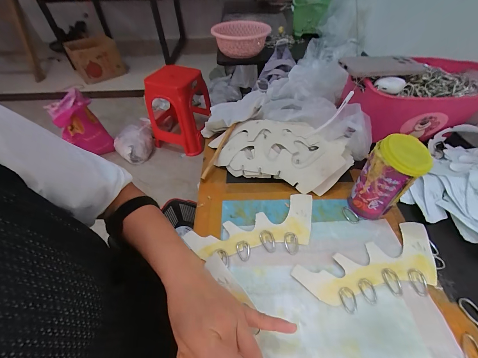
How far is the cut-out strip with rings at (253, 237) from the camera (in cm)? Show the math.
Edge pixels: (182, 238), (311, 218)
Actual size ≈ 20.6 cm
Size in the image = sqrt((311 - 182)^2 + (238 - 218)^2) = 131 px
Focal length ≈ 220 px
Depth = focal length * actual size / size in the image = 220 * 20.6 / 131 = 34.6 cm
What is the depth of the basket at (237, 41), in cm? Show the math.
Edge pixels: (210, 31), (271, 31)
Actual size ≈ 22.7 cm
Size in the image = 271 - 210 = 61 px
Depth = focal length * actual size / size in the image = 220 * 22.7 / 61 = 81.9 cm
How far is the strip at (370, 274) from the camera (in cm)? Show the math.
Edge pixels: (294, 278), (428, 237)
Actual size ≈ 19.7 cm
Size in the image = sqrt((428 - 294)^2 + (278 - 237)^2) = 140 px
Depth = focal length * actual size / size in the image = 220 * 19.7 / 140 = 31.0 cm
